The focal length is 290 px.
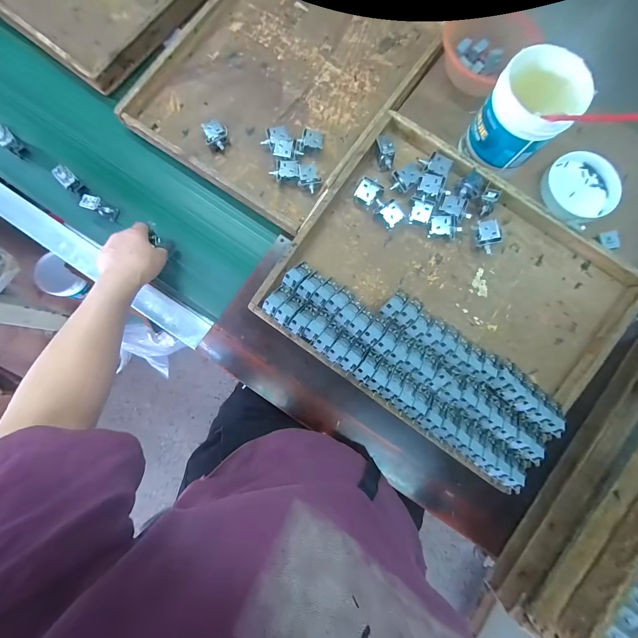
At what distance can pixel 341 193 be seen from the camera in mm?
500

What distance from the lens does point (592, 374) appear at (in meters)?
0.45

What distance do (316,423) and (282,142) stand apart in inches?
19.11

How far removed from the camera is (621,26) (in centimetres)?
152.7

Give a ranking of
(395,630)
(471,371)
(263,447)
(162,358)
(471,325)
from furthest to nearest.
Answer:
1. (162,358)
2. (471,325)
3. (471,371)
4. (263,447)
5. (395,630)

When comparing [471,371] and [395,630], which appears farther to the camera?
[471,371]

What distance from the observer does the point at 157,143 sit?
0.52m

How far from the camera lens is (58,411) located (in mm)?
294

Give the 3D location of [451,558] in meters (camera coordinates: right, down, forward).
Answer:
(0.499, 0.901, 1.108)

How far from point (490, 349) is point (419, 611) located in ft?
1.22

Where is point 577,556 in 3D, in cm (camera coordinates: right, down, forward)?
(32.6, 30.0, 37.2)

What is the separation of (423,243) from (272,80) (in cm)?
41.8

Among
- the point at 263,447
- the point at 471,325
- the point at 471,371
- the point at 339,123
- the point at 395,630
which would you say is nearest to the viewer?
the point at 395,630

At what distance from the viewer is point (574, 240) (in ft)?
1.51

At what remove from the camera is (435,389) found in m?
0.44

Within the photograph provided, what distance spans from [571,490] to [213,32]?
0.98 metres

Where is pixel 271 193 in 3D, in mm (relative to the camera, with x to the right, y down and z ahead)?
(-85, -226, 528)

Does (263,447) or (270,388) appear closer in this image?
(263,447)

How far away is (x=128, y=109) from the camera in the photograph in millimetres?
519

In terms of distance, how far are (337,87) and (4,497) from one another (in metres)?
0.69

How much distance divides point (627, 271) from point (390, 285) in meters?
0.36

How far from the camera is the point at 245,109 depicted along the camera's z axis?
1.788ft

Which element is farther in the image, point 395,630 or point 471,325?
point 471,325
